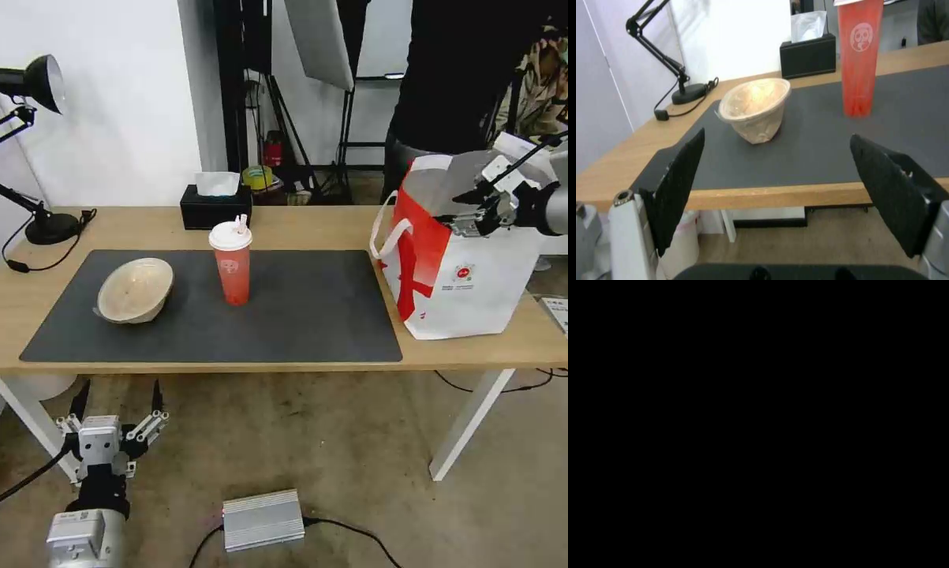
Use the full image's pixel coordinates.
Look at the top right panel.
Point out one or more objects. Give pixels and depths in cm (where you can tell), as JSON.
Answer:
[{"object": "cup", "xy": [859, 57], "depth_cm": 34.9}, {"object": "beige bowl", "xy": [755, 109]}]

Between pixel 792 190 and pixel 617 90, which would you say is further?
pixel 617 90

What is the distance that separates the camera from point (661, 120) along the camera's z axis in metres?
0.622

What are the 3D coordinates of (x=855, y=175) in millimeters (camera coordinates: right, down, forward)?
(134, 39, 272)

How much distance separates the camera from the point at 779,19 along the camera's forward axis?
2.567 ft

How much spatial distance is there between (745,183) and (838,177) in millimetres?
143

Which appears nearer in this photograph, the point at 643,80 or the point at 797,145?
the point at 797,145

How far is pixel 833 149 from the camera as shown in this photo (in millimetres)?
329

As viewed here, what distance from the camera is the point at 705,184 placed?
328 millimetres

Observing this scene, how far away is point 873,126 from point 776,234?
0.943m

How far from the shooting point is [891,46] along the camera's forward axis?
237.7cm

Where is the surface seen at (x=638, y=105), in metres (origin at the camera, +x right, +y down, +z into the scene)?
(-0.662, -0.138, 1.001)

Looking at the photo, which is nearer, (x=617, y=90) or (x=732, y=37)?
(x=732, y=37)

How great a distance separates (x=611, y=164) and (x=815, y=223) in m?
1.065

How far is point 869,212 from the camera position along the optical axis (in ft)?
3.874

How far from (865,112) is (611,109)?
1.119m

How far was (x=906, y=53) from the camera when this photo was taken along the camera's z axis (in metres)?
0.680

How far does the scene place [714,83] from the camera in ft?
2.703
